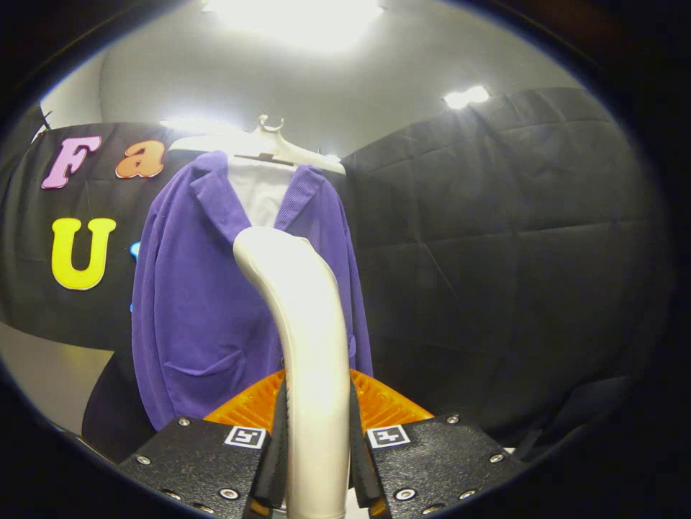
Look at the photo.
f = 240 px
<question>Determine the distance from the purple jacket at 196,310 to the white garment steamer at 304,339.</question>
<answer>~0.237 metres</answer>
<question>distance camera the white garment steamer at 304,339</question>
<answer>~0.109 metres</answer>
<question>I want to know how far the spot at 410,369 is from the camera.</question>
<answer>~0.716 metres</answer>
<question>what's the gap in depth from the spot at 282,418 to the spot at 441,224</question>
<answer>~0.651 metres</answer>
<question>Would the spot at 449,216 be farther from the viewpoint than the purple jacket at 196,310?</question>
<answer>Yes</answer>
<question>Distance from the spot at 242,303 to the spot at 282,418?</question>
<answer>~0.254 metres</answer>
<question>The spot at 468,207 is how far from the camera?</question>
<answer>~0.656 metres</answer>
